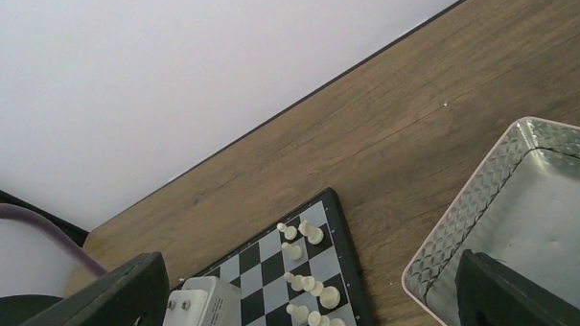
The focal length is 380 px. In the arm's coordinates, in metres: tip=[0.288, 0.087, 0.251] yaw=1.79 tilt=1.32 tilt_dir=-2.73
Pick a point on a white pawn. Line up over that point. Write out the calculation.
White pawn: at (313, 235)
Spot straight below the gripper: below the picture
Error right in the picture ≈ -0.146 m
Error up in the picture ≈ 0.175 m
Picture right, in the arm's axes = (cos(yaw), sin(yaw)) = (cos(1.79), sin(1.79)) = (-0.217, 0.976)
Picture up, in the arm's axes = (-sin(yaw), cos(yaw)) = (-0.976, -0.217)
Move = error right * picture right + error up * picture up = -0.146 * (-0.217, 0.976) + 0.175 * (-0.976, -0.217) = (-0.139, -0.180) m
New position = tip + move = (0.288, 0.087) + (-0.139, -0.180) = (0.149, -0.093) m
Length of the move = sqrt((-0.139)^2 + (-0.180)^2) = 0.227 m
Lined up already (within 0.02 m)? 0.227 >= 0.02, so no
